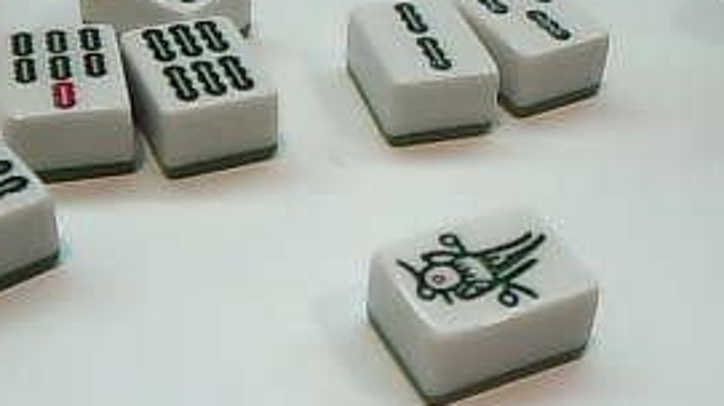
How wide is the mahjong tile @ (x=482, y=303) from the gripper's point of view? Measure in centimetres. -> 4.9
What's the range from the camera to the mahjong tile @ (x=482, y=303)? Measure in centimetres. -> 26.4
